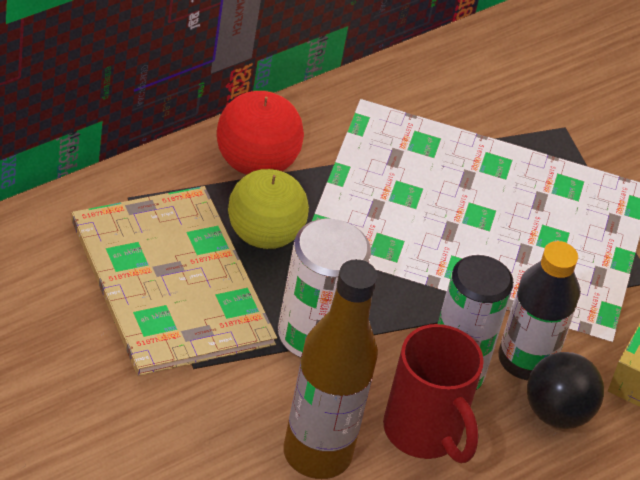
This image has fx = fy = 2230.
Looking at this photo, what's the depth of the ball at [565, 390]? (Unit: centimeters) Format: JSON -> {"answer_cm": 191}
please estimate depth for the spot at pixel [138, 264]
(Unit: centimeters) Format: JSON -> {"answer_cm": 200}
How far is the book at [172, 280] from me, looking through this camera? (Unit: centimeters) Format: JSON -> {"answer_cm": 199}
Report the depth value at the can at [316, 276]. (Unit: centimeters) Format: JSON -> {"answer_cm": 188}
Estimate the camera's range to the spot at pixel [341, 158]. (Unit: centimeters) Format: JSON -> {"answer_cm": 214}
